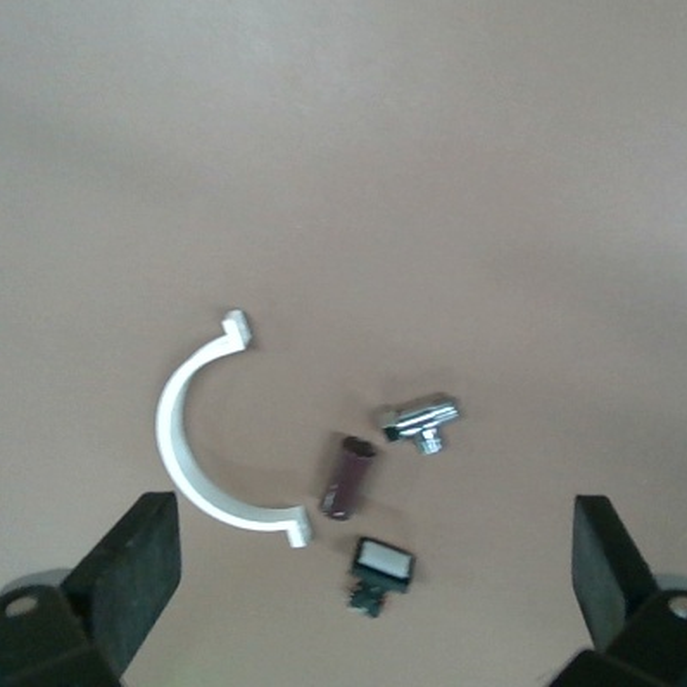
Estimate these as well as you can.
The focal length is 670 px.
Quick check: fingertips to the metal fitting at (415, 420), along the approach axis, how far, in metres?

0.351 metres

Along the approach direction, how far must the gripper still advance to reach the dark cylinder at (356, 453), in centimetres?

35.4 centimetres

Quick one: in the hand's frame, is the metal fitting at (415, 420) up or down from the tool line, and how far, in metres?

down 0.078 metres

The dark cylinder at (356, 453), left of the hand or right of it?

left

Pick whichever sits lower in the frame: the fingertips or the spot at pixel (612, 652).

the spot at pixel (612, 652)

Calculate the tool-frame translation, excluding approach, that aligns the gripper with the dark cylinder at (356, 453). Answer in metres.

left 0.039 metres, down 0.105 metres

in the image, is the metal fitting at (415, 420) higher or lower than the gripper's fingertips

higher

